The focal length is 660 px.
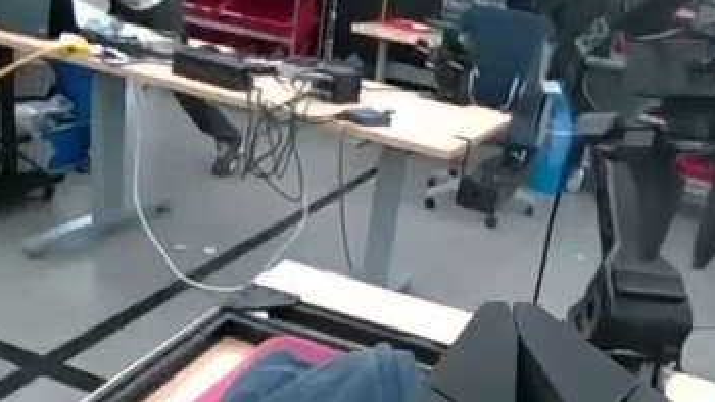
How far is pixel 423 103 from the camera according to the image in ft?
8.140

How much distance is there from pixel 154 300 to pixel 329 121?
3.390 ft

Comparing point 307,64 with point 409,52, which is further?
point 409,52

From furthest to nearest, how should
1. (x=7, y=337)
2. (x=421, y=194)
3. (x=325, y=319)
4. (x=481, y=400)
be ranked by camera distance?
(x=421, y=194)
(x=7, y=337)
(x=325, y=319)
(x=481, y=400)

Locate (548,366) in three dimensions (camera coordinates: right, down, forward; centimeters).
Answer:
(2.3, 2.0, 7.8)

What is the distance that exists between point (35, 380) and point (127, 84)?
1.298 m

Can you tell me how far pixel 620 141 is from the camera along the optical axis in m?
0.455

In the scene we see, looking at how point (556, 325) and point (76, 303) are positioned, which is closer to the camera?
point (556, 325)

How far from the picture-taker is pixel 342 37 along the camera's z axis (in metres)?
5.193

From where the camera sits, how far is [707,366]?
2.492m

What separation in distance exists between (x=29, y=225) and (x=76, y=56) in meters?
0.997

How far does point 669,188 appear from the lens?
45.4cm

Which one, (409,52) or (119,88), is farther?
(409,52)

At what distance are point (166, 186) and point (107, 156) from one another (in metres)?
0.619

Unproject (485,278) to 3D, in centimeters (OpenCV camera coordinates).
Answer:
(58.9, 35.4, 297.2)

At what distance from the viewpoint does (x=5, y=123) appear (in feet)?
9.859

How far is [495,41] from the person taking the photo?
3.119 metres

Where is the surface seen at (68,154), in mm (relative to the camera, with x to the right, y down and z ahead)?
(-1342, -219, 3339)

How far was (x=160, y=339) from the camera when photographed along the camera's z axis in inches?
90.10

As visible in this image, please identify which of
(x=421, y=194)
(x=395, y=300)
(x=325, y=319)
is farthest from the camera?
(x=421, y=194)

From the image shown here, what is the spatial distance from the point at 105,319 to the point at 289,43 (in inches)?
127.49

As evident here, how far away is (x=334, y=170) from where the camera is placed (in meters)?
3.928

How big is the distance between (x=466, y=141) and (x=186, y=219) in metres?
1.720
